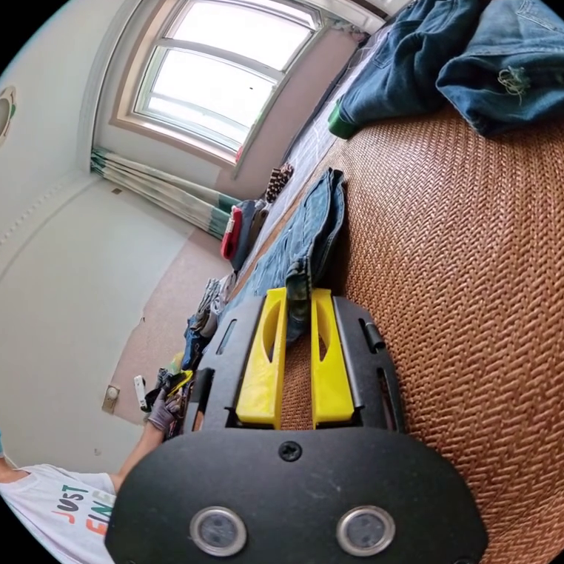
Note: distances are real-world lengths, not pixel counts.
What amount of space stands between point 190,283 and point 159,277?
0.387 m

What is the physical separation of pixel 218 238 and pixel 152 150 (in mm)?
1670

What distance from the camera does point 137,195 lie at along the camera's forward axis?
2.684 metres

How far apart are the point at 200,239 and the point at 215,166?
101.6 centimetres

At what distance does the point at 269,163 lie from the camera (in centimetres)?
236.2

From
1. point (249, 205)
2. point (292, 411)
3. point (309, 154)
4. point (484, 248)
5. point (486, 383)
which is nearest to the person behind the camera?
point (486, 383)

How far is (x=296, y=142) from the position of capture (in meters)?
1.996

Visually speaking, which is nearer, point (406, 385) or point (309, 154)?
point (406, 385)

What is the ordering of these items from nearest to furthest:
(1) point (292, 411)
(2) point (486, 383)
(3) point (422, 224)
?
1. (2) point (486, 383)
2. (3) point (422, 224)
3. (1) point (292, 411)

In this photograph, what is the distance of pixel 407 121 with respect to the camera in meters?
0.214

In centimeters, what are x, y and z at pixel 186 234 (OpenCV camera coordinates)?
(-137.5, -68.3, 281.9)

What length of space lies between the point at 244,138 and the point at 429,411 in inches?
124.96

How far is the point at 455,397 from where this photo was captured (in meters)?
0.072

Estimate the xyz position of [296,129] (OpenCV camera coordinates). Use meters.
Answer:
(0.116, -1.719, 2.013)

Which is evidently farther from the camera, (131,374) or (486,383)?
(131,374)

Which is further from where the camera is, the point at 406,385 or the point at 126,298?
the point at 126,298

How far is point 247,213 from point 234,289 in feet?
1.587

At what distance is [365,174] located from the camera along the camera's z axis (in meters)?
0.282

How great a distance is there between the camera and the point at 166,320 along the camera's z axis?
2.060 metres

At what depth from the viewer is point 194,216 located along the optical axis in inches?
109.61

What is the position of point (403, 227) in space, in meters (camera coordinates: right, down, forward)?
(0.107, -0.050, 0.163)

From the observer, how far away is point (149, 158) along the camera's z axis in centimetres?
244.2

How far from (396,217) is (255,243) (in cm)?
108.4
